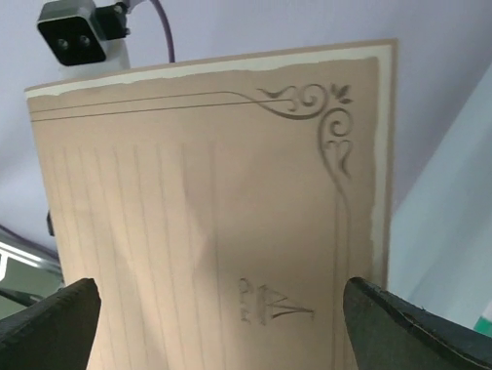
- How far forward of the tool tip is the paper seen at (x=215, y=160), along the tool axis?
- 4 centimeters along the approach axis.
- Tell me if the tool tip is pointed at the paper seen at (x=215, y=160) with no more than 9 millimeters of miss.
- Nope
